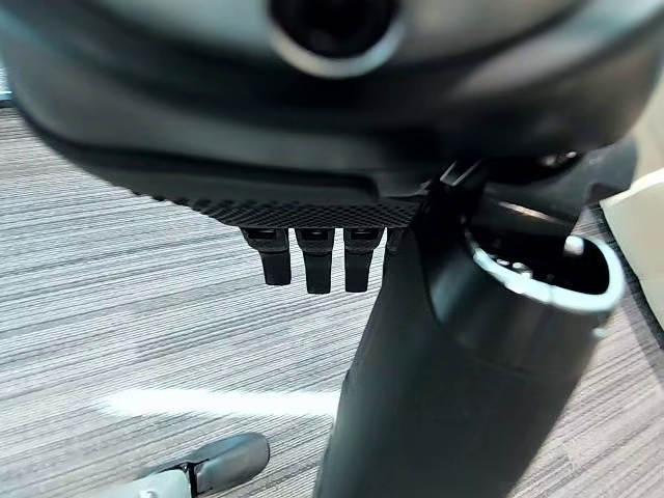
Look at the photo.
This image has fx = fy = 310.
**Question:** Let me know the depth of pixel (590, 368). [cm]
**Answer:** about 74.8 centimeters

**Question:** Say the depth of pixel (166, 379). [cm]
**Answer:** about 53.0 centimeters

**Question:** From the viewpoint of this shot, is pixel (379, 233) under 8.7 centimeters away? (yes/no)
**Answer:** no

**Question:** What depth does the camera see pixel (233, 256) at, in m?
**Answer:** about 0.607 meters

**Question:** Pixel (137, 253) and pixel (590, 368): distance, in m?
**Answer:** about 1.015 meters

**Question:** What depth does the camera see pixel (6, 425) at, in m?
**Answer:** about 0.465 meters

